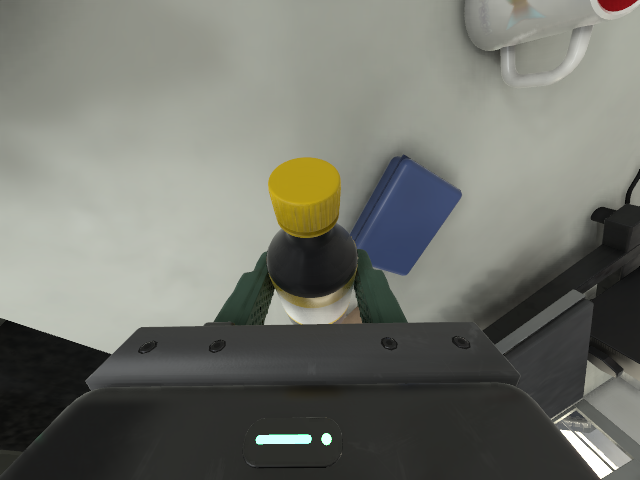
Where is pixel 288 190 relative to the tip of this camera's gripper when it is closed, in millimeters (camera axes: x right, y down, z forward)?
(-8, -34, -81)

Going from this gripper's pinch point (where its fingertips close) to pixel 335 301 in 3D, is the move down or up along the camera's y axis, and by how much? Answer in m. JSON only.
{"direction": "down", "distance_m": 0.018}

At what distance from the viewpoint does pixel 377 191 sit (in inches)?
10.29

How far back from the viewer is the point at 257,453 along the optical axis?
42mm

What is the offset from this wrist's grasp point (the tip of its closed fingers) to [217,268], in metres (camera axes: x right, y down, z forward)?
(-0.115, 0.017, 0.102)

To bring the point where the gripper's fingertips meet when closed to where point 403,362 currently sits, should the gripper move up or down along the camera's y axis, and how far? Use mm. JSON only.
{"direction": "down", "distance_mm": 16}

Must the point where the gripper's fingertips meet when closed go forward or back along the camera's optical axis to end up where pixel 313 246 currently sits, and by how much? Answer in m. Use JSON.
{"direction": "back", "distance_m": 0.059}

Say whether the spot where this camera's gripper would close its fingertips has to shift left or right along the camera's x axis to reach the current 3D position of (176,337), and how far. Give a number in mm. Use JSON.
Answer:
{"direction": "left", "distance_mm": 41}

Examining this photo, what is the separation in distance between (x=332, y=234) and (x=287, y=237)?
2.2cm

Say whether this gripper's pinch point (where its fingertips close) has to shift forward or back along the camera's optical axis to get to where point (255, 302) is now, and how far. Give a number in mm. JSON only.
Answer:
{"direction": "back", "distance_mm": 55}

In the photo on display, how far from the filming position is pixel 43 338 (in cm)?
112.1

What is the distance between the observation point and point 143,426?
0.047 metres

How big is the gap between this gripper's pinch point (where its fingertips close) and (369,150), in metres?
0.155

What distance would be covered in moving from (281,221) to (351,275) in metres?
0.050

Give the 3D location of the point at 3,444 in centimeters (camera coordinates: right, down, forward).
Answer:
(-187.0, 120.8, 134.7)

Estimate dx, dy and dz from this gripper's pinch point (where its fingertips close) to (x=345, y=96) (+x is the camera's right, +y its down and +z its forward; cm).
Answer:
(2.8, -15.4, 5.6)

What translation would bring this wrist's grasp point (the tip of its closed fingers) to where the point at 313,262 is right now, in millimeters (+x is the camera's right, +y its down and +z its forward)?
(1, -5, -55)

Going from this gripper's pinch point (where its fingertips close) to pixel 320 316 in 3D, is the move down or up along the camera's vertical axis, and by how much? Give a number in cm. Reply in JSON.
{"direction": "down", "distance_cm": 3.1}

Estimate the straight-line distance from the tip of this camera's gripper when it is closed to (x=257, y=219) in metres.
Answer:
0.116

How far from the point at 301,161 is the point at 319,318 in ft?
0.312
